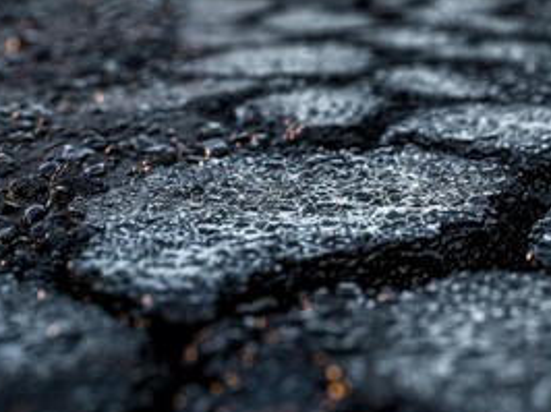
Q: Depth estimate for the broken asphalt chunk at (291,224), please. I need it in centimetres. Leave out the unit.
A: 41.2
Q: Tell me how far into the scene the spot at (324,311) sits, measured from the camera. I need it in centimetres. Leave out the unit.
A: 36.4
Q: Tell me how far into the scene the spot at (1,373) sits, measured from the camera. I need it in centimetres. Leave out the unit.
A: 33.3
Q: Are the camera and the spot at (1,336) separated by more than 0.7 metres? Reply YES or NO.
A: NO
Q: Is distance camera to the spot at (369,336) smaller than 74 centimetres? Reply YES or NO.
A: YES
